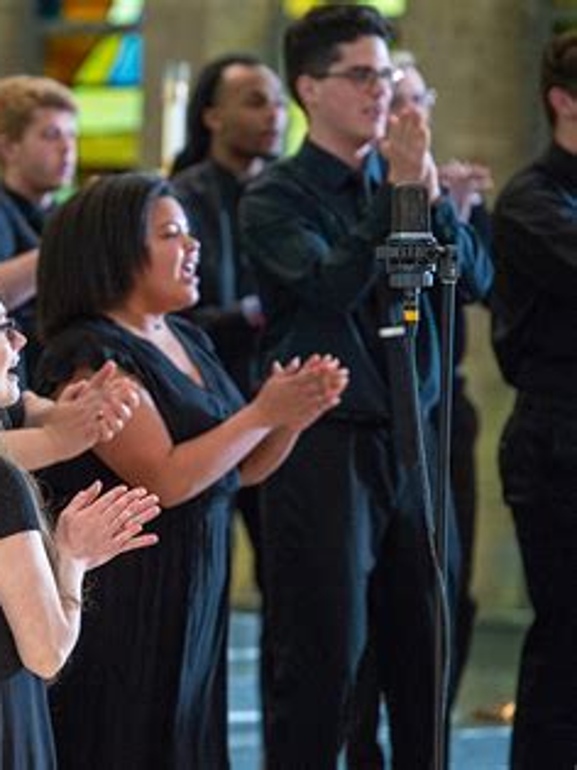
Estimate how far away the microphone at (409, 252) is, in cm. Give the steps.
Opposite edges: (406, 184), (410, 332)
True span across the line of sight ≈ 26.6 cm
Apparent span = √((410 - 406)² + (332 - 184)²) = 148 px
Focal length ≈ 3890 px
Distance = focal length × true span / apparent span = 3890 × 26.6 / 148 = 699.1 cm
